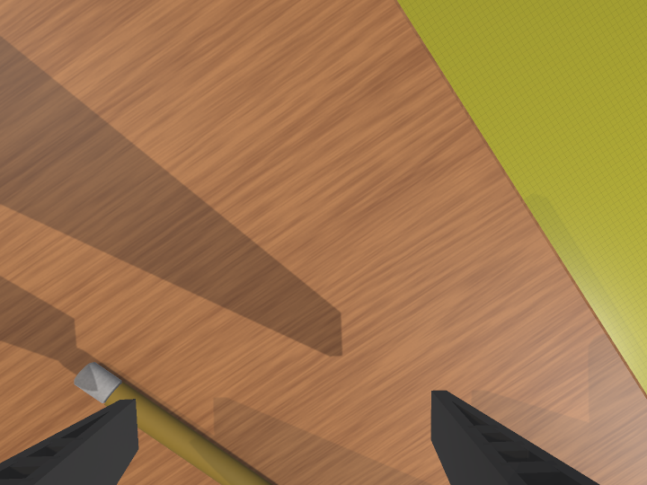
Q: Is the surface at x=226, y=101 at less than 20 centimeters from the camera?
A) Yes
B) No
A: A
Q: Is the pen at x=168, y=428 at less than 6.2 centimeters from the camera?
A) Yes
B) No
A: B
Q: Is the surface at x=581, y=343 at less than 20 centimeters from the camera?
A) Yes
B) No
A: A
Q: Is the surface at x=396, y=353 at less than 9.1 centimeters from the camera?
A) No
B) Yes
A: A
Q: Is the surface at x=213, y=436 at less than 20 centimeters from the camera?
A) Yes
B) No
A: A
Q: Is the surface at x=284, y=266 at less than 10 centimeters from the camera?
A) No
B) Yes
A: A
